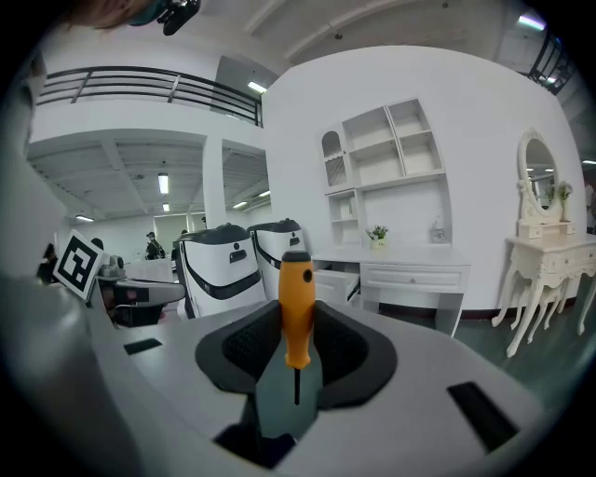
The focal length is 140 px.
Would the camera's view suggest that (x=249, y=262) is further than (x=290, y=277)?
Yes

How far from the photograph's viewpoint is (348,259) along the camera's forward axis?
851 millimetres

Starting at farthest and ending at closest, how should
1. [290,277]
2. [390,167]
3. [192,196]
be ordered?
[192,196] > [390,167] > [290,277]

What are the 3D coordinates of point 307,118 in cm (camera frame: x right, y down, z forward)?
(11.6, -152.0, 152.2)

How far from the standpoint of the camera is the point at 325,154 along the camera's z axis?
120.6 cm

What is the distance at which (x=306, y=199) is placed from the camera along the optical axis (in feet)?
5.698

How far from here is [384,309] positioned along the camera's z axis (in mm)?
1207

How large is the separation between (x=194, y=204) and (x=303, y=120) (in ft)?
16.692

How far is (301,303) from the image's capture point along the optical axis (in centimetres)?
9.6

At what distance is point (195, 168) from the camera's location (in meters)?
2.518

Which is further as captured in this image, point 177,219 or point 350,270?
point 177,219

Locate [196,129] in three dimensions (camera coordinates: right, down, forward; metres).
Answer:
(-1.359, -1.424, 1.363)

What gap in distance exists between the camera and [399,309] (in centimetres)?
111.1

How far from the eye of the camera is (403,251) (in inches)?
32.50

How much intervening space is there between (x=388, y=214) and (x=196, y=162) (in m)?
3.407

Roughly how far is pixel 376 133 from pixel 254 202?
4695 millimetres

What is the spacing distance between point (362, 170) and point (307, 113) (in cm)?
113.1

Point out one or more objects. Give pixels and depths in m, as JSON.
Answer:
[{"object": "orange-handled screwdriver", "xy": [295, 303], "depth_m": 0.096}]
